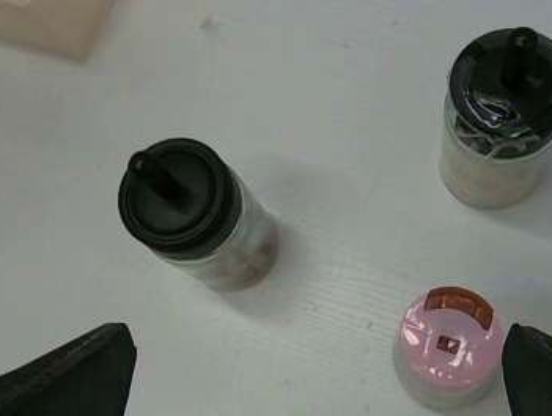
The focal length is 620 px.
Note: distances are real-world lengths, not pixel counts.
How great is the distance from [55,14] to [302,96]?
185 millimetres

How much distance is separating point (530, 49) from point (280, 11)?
0.791 ft

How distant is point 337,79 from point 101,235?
0.201 m

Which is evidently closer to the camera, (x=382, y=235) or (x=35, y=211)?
(x=382, y=235)

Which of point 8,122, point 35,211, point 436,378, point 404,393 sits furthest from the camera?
point 8,122

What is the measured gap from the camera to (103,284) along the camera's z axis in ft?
1.434

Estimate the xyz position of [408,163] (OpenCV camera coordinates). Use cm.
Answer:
(8.9, -3.0, 41.4)

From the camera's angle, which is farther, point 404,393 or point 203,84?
point 203,84

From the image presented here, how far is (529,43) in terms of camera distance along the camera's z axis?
270 mm

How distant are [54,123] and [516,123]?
1.130 feet

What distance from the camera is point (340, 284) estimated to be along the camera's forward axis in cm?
39.9

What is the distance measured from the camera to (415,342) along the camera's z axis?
277 mm

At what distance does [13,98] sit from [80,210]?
118 millimetres

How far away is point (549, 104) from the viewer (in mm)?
294

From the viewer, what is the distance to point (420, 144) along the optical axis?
1.365ft

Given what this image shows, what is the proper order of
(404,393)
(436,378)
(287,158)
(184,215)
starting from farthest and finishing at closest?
(287,158)
(404,393)
(184,215)
(436,378)

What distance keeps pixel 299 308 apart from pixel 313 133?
0.403 feet

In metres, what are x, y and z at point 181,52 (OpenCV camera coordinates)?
(-0.071, -0.117, 0.482)

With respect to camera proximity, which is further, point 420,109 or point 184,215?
point 420,109

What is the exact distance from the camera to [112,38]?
50.1 centimetres

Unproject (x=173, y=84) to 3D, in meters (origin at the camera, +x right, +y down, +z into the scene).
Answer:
(-0.076, -0.092, 0.475)

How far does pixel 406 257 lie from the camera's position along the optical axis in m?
0.394

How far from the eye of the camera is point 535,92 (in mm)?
296
